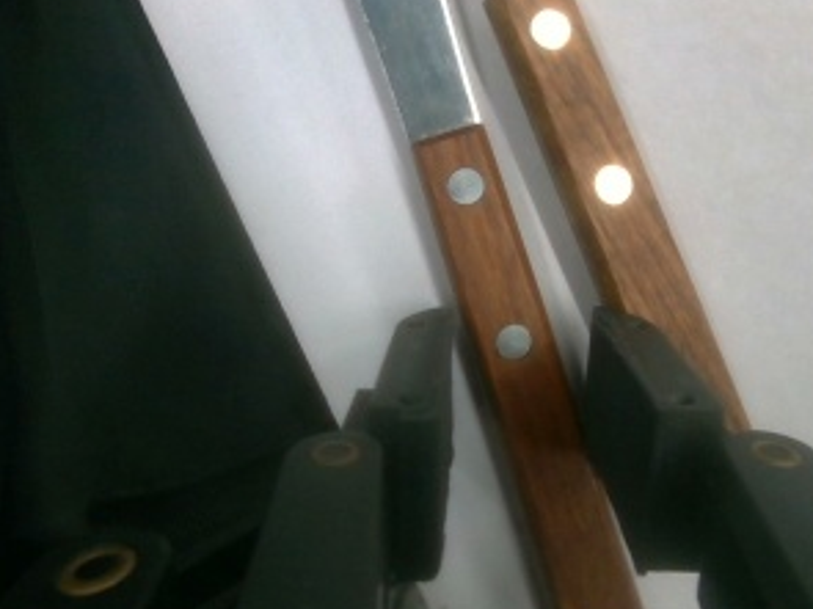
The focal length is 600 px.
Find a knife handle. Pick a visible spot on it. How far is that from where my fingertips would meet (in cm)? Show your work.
Where the fingertips would meet: pixel (514, 349), depth ≈ 11.2 cm
Knife handle: pixel (582, 569), depth ≈ 9.1 cm
Ahead = object depth − fingertip depth = 9.1 − 11.2 = -2.1 cm
Right of the fingertips ≈ 0.9 cm
Down from the fingertips ≈ 3.2 cm
Total distance = √(ahead² + right² + down²) = √((-2.1)² + 0.9² + 3.2²) = 3.9 cm
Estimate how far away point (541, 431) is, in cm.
9.1
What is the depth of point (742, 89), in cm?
11.3
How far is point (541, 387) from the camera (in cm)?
9.1
